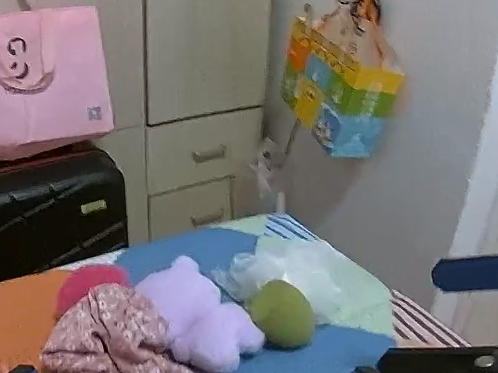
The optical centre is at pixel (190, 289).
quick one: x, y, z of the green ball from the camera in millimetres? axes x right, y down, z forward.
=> 64, 44, 357
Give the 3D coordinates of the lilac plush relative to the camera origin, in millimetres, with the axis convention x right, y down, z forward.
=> 9, 48, 358
